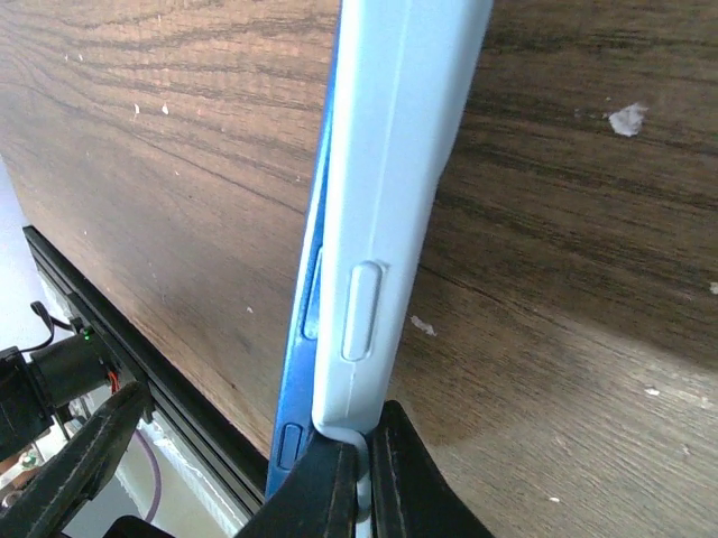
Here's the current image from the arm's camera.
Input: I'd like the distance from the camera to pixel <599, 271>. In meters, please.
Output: 0.093 m
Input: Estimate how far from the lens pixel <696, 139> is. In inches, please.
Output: 2.9 in
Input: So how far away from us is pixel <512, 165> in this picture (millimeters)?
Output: 99 mm
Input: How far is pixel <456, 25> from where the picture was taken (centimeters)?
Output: 4.7 cm
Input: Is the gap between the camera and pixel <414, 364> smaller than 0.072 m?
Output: no
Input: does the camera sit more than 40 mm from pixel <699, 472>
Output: yes
